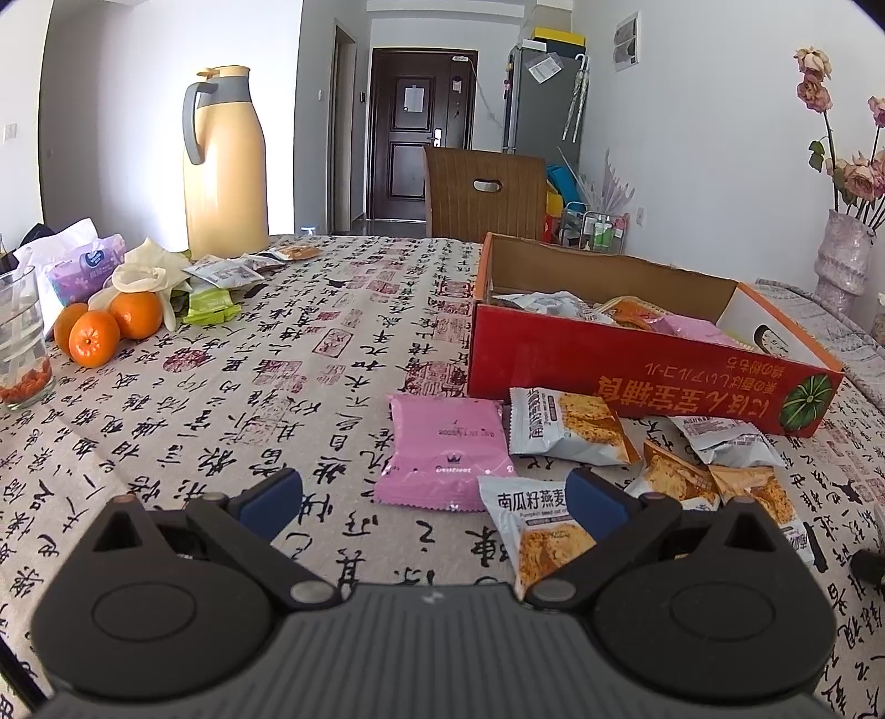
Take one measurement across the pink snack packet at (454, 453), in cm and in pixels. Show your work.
Physical size ≈ 6.0 cm
Endpoints: (394, 447), (511, 460)
Size in the image = √((511 - 394)² + (460 - 447)²) = 118 px
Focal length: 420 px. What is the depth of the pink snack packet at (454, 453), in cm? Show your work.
Depth = focal length × physical size / size in the image = 420 × 6.0 / 118 = 21.4 cm
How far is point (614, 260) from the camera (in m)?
0.419
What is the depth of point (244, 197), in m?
0.526
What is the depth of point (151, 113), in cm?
202.6
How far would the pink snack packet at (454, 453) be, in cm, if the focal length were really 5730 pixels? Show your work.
Depth = focal length × physical size / size in the image = 5730 × 6.0 / 118 = 291.4 cm
